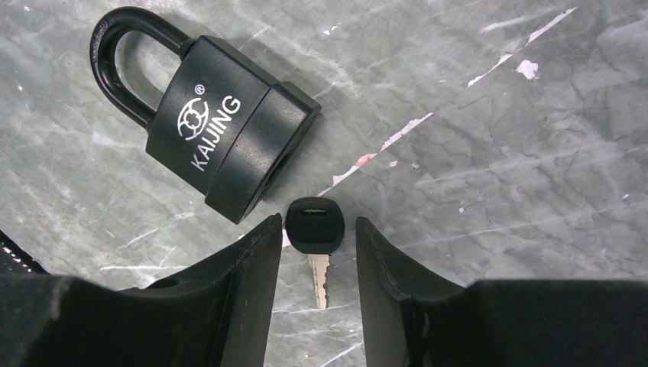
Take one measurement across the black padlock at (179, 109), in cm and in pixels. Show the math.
Real span ≈ 5.3 cm
Edge pixels: (149, 154), (226, 43)
Span in the image = √((226 − 149)² + (154 − 43)²) = 135 px
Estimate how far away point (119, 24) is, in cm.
12.3
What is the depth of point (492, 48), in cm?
12.1
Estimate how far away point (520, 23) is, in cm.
11.7
